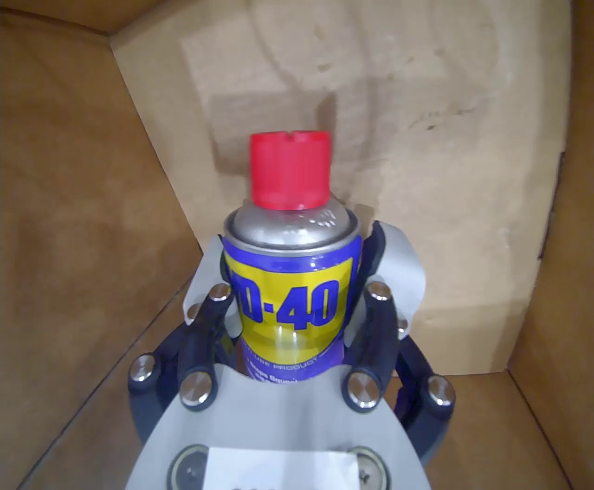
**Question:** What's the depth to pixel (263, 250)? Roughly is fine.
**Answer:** 8 centimeters

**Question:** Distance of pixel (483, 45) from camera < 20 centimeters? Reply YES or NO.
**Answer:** YES

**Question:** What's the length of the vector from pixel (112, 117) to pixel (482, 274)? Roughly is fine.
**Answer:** 23 centimeters

